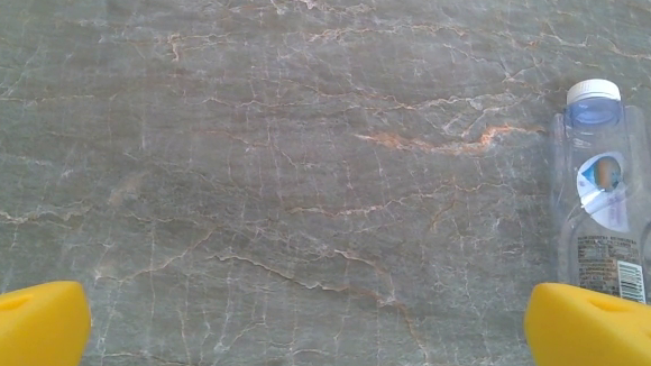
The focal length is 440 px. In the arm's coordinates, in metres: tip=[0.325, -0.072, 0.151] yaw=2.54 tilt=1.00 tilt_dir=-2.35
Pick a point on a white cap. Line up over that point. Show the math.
White cap: pixel (596, 87)
Spot straight below the gripper: (234, 354)
Gap right in the image ≈ 0.230 m
Gap up in the image ≈ 0.167 m
Image right, in the arm's axes = (cos(yaw), sin(yaw)) = (cos(2.54), sin(2.54)) = (-0.824, 0.566)
Image up, in the arm's axes = (-sin(yaw), cos(yaw)) = (-0.566, -0.824)
Move = gap right × image right + gap up × image up = 0.230 × (-0.824, 0.566) + 0.167 × (-0.566, -0.824) = (-0.284, -0.007) m
New position = tip + move = (0.325, -0.072) + (-0.284, -0.007) = (0.041, -0.079) m
Length of the move = √((-0.284)² + (-0.007)²) = 0.284 m
Lined up before the move (within 0.02 m)? 0.284 ≥ 0.02, so no
